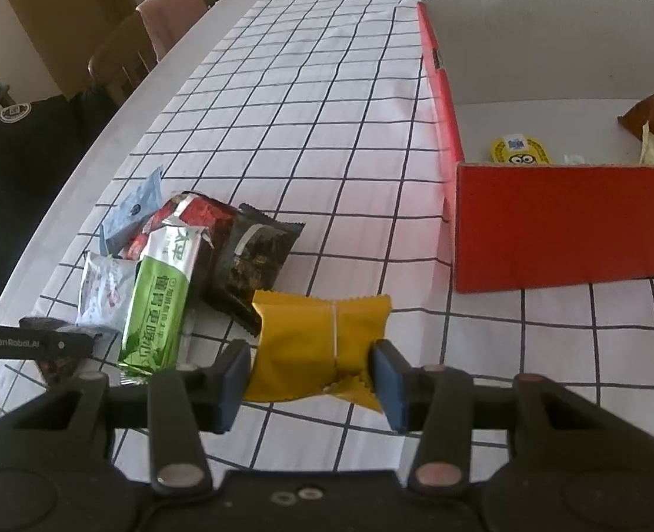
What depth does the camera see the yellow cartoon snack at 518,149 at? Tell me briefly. Roughly 309 mm.
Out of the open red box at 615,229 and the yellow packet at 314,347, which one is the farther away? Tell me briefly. The open red box is more distant.
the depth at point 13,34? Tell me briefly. The camera is 1499 mm from point 13,34.
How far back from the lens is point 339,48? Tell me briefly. Approximately 489 mm.
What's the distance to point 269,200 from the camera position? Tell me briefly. About 353 mm from the camera.
